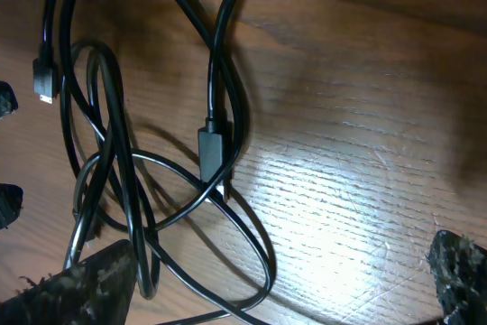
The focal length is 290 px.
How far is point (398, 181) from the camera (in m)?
0.12
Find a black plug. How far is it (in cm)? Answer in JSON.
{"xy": [44, 64], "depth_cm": 15.9}
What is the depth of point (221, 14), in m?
0.12
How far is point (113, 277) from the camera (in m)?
0.08
